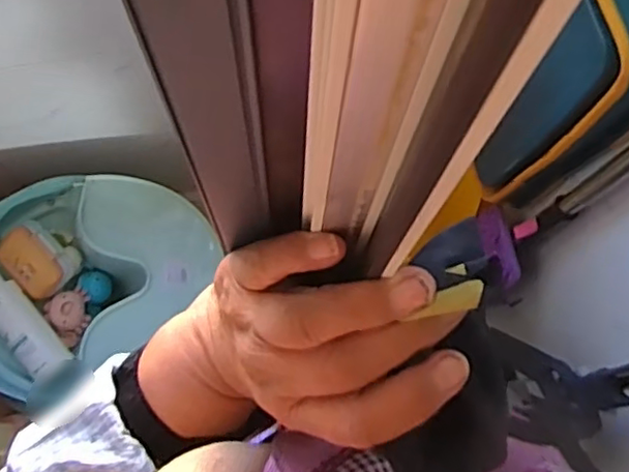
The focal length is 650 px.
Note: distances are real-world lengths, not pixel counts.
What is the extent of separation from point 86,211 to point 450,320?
0.963 m

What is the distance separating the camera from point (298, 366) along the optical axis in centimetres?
25.9

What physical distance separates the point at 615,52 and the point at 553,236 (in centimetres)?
42.8

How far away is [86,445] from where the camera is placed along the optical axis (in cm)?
35.2

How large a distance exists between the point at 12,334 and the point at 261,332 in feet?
3.003

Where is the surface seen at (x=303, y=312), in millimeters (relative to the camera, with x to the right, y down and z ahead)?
(-4, 26, 247)

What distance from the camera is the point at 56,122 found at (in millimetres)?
1081

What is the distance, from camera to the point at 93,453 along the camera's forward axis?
34.8 cm

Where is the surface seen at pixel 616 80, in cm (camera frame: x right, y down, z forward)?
(28.8, -15.2, 60.8)

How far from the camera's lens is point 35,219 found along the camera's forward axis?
1142 mm

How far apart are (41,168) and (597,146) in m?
0.940

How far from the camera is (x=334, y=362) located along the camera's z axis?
9.83 inches

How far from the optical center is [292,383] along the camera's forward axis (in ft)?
0.873

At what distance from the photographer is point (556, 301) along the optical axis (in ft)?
3.397

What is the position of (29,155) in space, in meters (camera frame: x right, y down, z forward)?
(-0.506, -0.149, 1.145)

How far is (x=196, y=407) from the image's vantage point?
13.42 inches

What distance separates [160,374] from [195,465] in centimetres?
4.7

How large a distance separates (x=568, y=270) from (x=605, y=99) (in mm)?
414
